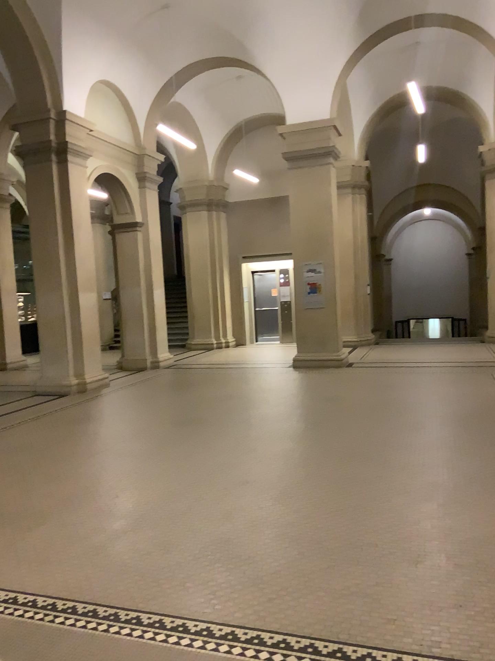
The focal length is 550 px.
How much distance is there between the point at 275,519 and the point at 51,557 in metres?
1.44

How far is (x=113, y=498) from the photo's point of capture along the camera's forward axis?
13.8ft

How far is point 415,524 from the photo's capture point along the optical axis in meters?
3.51

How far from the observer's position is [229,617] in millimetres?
2621

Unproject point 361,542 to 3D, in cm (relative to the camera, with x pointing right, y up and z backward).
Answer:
(69, -132, -331)

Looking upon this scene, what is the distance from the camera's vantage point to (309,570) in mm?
3021

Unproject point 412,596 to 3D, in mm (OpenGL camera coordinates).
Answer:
(827, -1358, -2723)

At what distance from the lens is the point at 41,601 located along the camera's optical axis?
9.36 ft

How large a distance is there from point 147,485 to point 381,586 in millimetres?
2219

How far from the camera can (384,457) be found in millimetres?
4828

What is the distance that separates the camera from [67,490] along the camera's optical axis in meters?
4.43

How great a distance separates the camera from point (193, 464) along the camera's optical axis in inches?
193

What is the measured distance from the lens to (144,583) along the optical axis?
2973 mm

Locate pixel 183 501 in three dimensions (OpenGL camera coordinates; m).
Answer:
(-0.48, -1.33, -4.11)
